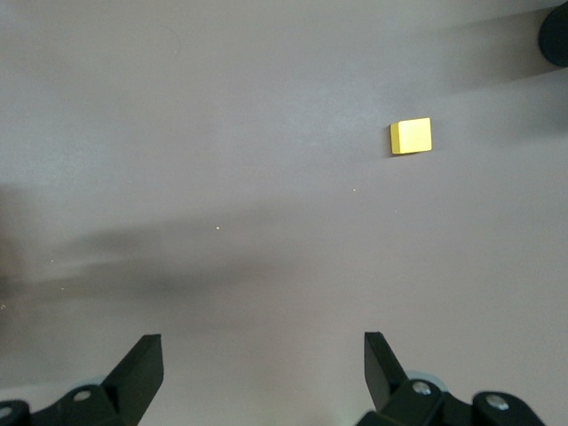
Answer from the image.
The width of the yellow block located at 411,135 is 5.8 centimetres.
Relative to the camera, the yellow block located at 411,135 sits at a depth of 52.9 centimetres.
